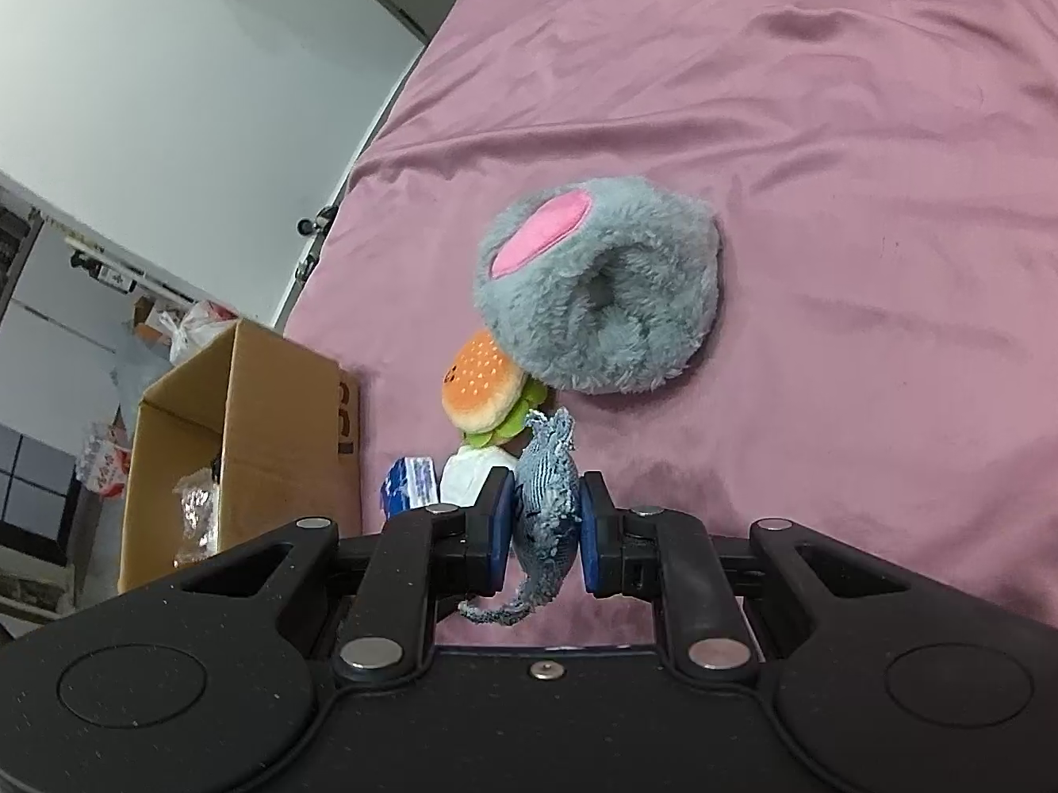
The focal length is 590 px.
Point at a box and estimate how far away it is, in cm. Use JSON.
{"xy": [263, 403], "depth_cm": 27.7}
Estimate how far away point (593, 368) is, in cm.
20.2
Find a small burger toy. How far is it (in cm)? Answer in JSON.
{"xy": [488, 395], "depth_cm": 24.0}
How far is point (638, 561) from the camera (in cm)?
9.4
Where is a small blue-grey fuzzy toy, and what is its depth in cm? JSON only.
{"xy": [546, 477], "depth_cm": 13.0}
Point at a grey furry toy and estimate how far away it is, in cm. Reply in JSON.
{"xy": [594, 288], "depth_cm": 19.8}
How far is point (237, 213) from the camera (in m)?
1.168
